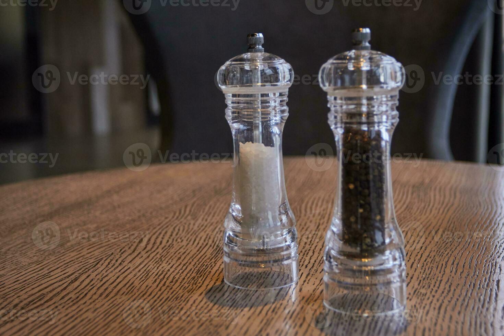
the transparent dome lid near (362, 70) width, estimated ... 48 mm
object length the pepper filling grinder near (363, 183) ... 166 mm
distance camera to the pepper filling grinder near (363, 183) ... 493 mm
